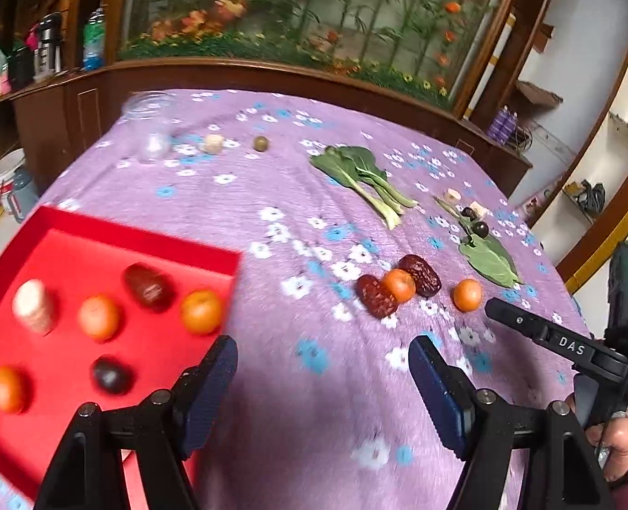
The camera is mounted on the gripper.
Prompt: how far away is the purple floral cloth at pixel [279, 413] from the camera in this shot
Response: Around 170 mm.

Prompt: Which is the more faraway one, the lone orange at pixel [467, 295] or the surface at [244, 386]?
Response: The lone orange at pixel [467, 295].

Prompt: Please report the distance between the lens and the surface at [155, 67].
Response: Around 898 mm.

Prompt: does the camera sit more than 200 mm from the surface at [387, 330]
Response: Yep.

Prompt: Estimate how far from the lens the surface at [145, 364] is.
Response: Around 164 mm.

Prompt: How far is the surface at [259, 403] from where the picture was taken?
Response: Around 172 mm.

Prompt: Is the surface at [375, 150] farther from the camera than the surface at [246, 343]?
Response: Yep.

